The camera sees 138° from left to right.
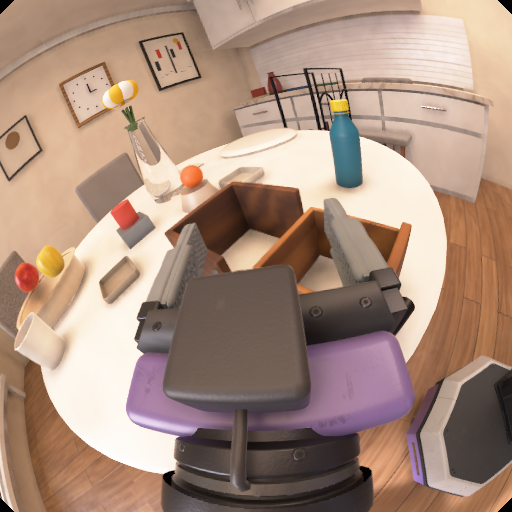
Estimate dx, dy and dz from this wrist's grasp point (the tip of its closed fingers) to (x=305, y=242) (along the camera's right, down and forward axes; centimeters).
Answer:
(4.7, 0.9, 5.9)

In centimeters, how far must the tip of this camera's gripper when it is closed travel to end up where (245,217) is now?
18.5

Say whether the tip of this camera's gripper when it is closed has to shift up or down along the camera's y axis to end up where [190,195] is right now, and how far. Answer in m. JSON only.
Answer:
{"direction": "up", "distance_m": 0.117}

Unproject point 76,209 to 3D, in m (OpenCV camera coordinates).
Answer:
(-1.830, -0.474, 1.584)

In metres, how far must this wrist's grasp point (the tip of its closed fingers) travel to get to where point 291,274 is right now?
0.11

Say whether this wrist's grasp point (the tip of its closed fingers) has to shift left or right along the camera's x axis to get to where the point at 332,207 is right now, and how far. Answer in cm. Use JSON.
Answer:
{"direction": "right", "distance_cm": 4.6}

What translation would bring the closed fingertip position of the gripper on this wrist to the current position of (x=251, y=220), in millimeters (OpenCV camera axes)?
(-11, -33, 173)

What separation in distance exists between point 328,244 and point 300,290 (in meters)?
0.10

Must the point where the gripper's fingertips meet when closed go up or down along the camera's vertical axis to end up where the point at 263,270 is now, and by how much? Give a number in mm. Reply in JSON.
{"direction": "down", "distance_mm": 26}

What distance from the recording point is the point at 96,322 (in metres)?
0.30

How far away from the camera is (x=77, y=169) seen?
146.0cm

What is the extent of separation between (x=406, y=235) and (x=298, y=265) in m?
0.11

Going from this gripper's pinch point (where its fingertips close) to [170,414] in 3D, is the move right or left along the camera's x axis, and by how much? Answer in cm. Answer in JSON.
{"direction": "left", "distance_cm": 3.0}

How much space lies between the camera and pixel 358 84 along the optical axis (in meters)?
1.17

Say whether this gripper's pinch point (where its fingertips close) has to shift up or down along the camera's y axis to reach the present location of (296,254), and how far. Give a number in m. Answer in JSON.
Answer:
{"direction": "down", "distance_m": 0.021}

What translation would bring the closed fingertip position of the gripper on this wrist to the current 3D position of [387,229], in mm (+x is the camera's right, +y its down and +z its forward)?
(111, -1, 4)

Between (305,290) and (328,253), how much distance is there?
112 mm

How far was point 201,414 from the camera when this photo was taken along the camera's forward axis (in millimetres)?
47

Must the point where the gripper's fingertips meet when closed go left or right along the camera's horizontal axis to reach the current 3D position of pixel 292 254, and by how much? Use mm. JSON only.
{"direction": "right", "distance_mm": 32}

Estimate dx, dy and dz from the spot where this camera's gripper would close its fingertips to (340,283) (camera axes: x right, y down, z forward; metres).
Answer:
(0.091, 0.053, 0.067)
